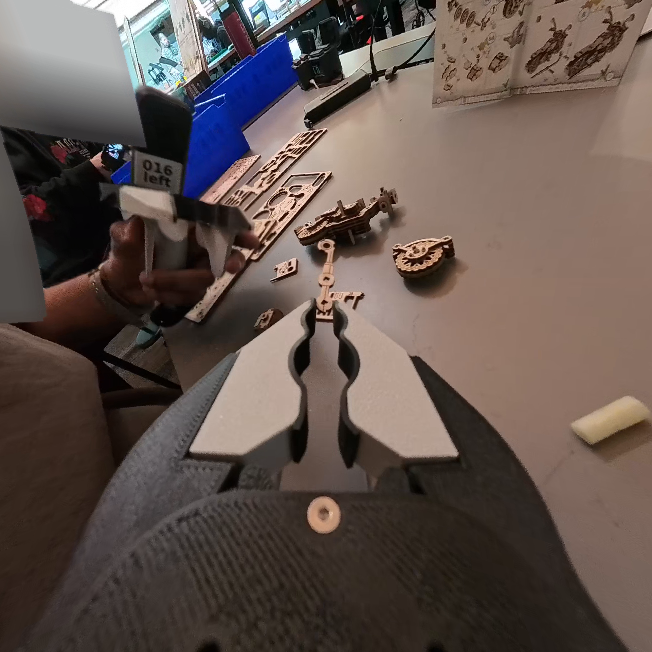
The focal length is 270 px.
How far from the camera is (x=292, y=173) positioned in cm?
43.9

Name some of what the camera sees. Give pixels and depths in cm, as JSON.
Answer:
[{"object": "cut-out wooden sheets", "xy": [282, 208], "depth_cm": 37.9}]

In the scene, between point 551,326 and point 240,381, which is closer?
point 240,381

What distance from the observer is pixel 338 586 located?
42 millimetres

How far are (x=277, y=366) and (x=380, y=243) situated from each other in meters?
0.199

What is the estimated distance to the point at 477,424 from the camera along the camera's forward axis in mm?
71

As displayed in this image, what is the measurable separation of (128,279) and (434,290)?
0.928 feet

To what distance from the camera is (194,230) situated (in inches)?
10.12

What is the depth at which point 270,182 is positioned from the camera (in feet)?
1.486

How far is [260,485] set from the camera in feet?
0.188

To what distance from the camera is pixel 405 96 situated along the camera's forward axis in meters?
0.414

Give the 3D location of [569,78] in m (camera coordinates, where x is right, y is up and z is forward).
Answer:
(0.223, 0.226, 0.250)

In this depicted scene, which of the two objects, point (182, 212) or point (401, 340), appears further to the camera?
point (182, 212)

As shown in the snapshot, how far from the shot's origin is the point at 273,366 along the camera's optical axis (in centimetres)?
8.9

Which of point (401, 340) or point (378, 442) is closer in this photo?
point (378, 442)

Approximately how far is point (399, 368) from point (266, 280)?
0.241 m

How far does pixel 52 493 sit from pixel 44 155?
133.0cm

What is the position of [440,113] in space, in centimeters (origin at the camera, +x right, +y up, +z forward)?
(14.2, 26.2, 33.7)
